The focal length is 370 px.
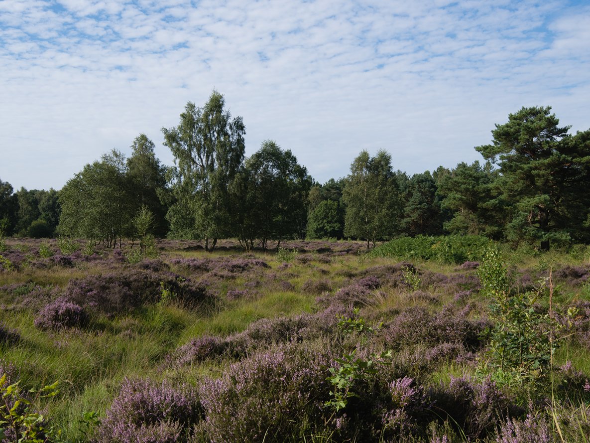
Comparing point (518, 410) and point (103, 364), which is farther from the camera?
point (103, 364)

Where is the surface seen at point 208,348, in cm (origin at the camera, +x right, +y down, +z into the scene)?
(-110, 163, 481)

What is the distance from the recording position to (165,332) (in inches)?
252

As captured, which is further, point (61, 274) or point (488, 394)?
point (61, 274)

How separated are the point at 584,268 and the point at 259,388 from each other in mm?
15077

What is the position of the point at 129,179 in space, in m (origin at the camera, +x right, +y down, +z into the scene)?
(-16.37, -4.20, 37.41)

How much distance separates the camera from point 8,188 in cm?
6438

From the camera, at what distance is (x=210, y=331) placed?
6.44 m

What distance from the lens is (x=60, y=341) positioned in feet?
17.0

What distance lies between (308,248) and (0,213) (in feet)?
184

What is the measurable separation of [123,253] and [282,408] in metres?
21.6

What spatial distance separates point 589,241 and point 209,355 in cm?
2907

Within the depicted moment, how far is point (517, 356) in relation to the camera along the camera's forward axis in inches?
120

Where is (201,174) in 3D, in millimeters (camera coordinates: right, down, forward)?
(-7590, -3849, 30455)

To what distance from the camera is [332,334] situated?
4899 mm

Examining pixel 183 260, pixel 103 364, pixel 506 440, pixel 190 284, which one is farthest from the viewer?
pixel 183 260

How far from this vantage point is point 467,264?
16.5m

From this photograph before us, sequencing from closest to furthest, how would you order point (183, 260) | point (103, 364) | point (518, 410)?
point (518, 410)
point (103, 364)
point (183, 260)

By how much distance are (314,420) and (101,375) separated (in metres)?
2.93

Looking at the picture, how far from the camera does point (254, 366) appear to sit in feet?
8.89

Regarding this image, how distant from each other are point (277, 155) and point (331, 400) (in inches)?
1255

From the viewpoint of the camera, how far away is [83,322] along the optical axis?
6.38m

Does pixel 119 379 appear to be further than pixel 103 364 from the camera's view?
No
